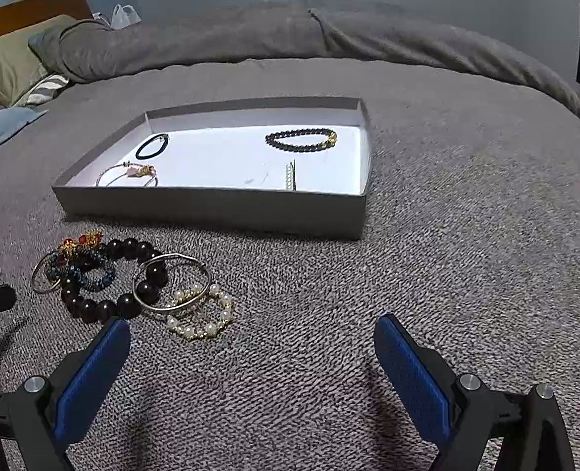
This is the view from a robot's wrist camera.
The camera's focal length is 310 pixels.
- What distance is the rolled grey duvet at (302, 36) from the camera at?
- That's 637 mm.
- What distance is the shallow grey tray at (213, 209) from the camera at?
- That's 208 mm.
- What distance is the spot at pixel (94, 5) from the camera at?
- That's 1246 mm.
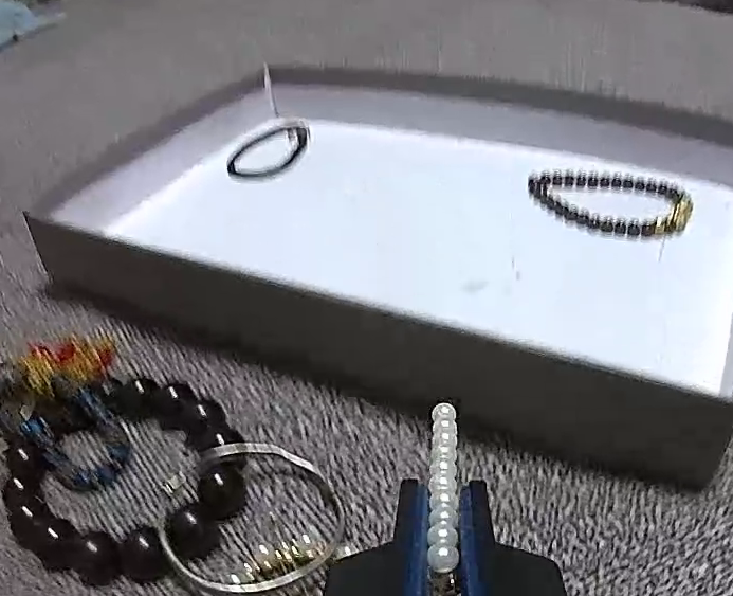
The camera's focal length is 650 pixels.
- What distance is the spot at pixel (732, 553) from the camera at?
- That's 138 mm.
- What distance is the spot at pixel (699, 510) from the camera at?
- That's 152 mm.
- What distance is the spot at pixel (276, 397) from the camera at?
- That's 209 mm.
